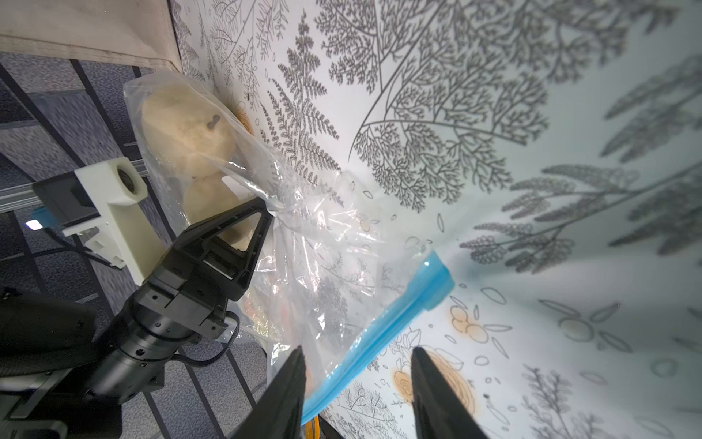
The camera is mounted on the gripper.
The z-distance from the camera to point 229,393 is 68.1 cm.
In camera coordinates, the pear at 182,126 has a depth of 20.3 cm.
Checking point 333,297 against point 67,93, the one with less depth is point 333,297.
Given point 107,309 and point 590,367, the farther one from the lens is point 107,309.
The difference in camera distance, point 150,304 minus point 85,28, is -6.9 cm.
